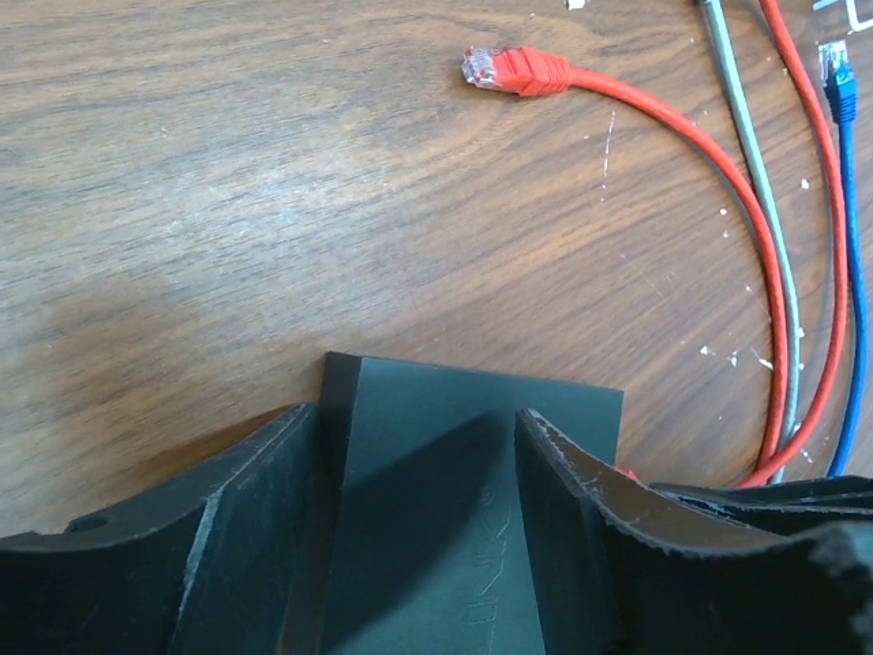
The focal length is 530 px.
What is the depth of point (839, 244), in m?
0.31
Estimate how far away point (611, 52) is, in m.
0.21
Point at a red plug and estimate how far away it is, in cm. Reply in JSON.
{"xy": [525, 71], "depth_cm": 17.8}
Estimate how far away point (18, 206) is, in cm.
11.6
